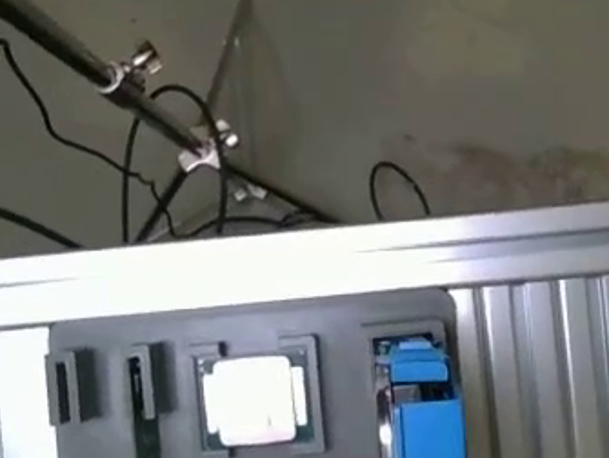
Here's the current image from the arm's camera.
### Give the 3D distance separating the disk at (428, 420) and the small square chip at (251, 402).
~0.157 m

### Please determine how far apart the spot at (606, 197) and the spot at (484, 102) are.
~0.258 m

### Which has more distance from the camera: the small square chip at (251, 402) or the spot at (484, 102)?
The spot at (484, 102)

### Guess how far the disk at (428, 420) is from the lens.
~0.202 m

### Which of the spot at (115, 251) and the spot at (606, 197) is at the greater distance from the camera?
The spot at (606, 197)

